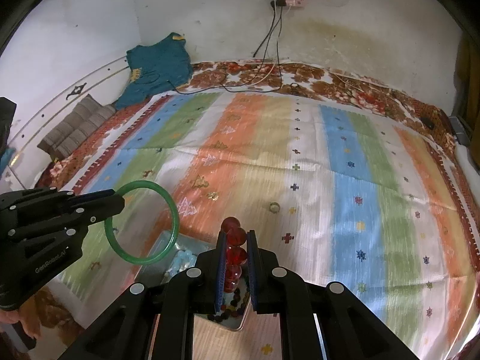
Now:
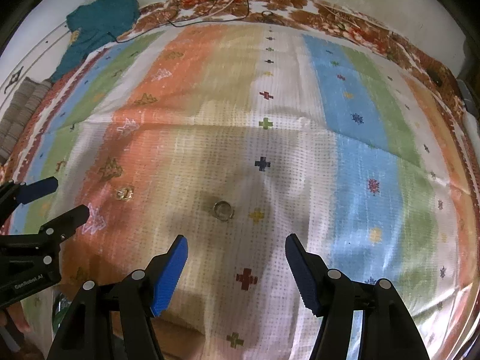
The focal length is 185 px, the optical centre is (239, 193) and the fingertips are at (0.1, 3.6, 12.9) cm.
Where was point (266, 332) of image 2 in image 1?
[299, 267]
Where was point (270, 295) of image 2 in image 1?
[300, 246]
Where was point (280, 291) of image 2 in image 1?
[306, 245]
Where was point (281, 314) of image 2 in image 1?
[307, 258]
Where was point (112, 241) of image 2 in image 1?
[201, 221]
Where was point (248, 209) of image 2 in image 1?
[287, 207]
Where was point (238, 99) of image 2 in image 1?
[280, 153]
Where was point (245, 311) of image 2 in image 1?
[287, 254]
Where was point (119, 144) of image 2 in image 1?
[205, 168]
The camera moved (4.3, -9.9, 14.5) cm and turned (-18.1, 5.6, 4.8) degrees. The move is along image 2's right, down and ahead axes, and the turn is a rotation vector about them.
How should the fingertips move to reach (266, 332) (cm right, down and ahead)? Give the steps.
In image 1: (299, 267)
Lens distortion: too large to triangulate
Depth by eye ≈ 12.5 cm
Right of the camera ≈ 2.3 cm
Down from the camera ≈ 11.9 cm
From the fingertips = (right, down, depth) − fingertips = (2.3, 11.9, 12.5) − (0.1, 3.6, 12.9) = (2.2, 8.3, -0.4) cm
If I closed now, would that point be between the fingertips? no
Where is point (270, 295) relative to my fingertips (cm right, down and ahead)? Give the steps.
In image 1: (300, 246)
Lens distortion: significant, but it mostly cancels in the depth
With the camera's turn undone = (300, 246) rotated by (18.1, -5.6, -4.8) degrees = (280, 181)
Shift in y = 181 − 295 = -114 px
Pixels from centre = 181 − 193 = -12 px
Depth = (focal length × move down − pixels from centre × move ahead) ÷ shift = (185 × (-9.9) − (-12) × 14.5) ÷ (-114) = (-1831.5 − (-174)) ÷ (-114) = -1657.5 ÷ (-114) = 14.5 cm
Right of the camera ≈ 2.8 cm
Down from the camera ≈ 9.0 cm
From the fingertips = (right, down, depth) − fingertips = (2.8, 9.0, 14.5) − (0.1, 3.6, 12.9) = (2.7, 5.4, 1.6) cm
If I closed now, would that point be between the fingertips? no
